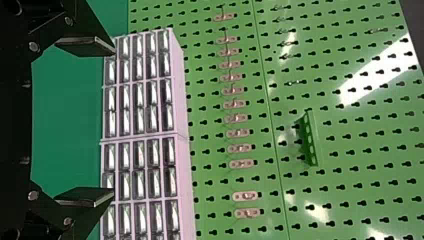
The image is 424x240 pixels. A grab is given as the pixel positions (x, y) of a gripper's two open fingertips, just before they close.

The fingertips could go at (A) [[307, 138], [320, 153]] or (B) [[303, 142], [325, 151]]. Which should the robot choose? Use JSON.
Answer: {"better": "B", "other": "too_narrow"}

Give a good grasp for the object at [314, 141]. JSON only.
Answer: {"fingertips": [[302, 139], [322, 139]]}

